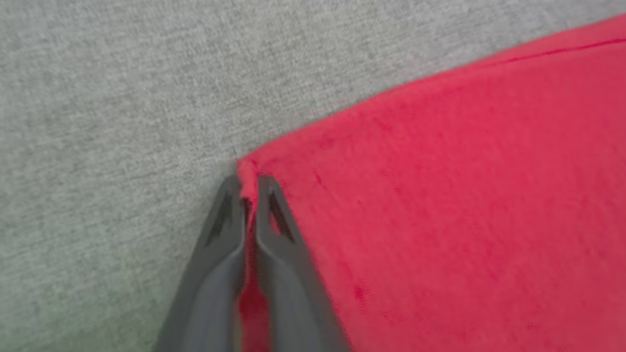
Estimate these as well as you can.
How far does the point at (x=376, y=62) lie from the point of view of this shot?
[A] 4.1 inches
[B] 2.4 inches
[A] 4.1 inches
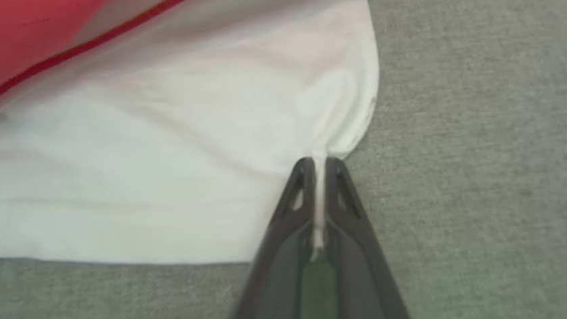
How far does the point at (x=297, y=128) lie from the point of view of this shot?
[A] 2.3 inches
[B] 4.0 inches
[B] 4.0 inches
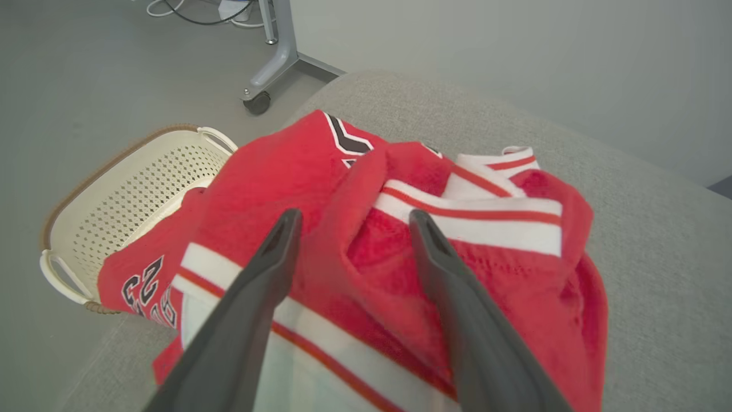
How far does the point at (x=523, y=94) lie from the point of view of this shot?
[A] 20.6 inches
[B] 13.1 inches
[A] 20.6 inches
